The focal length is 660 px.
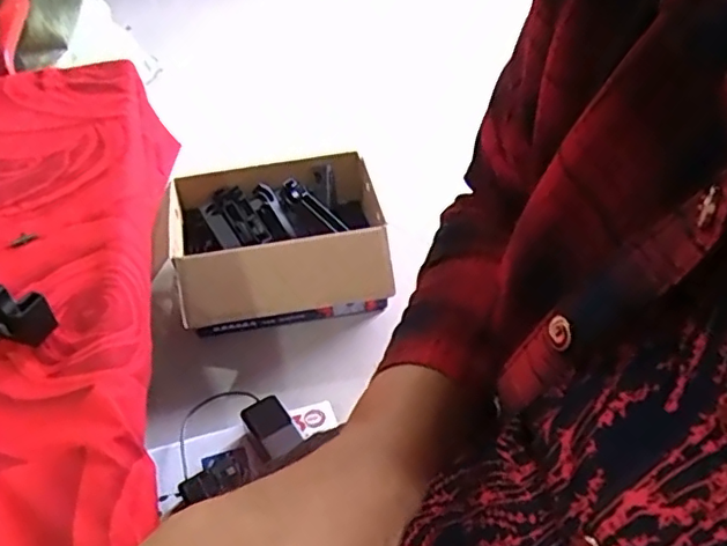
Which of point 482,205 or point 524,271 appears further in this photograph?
point 482,205

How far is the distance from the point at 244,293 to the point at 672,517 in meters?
0.86

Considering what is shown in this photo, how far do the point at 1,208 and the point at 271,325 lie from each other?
2.100 ft

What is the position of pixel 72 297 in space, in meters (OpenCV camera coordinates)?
(-0.217, 0.019, 0.475)

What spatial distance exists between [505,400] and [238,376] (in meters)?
0.86

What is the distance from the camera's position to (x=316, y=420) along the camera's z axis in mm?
885

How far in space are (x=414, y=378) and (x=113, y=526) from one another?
0.20 m

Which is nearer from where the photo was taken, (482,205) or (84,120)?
(482,205)

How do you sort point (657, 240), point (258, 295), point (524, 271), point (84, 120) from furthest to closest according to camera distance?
point (258, 295) → point (84, 120) → point (524, 271) → point (657, 240)

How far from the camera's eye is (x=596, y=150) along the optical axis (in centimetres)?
21.7

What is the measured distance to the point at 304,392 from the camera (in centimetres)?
106.4

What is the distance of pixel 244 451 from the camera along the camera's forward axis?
83.2 centimetres

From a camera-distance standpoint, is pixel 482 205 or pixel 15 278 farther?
pixel 15 278

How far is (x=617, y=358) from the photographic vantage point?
0.740ft

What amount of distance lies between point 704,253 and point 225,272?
895 mm

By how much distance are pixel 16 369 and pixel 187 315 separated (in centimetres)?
57.2

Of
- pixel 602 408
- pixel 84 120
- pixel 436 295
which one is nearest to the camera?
pixel 602 408

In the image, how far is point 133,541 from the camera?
0.35 meters

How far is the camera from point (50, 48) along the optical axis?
1.43 meters

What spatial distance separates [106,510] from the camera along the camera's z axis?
0.35 meters

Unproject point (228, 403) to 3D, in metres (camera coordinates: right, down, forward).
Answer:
(-0.185, 0.178, 0.882)

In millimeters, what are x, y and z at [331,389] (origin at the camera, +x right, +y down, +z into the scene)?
(-54, 191, 1072)

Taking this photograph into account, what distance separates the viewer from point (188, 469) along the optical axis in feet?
2.77
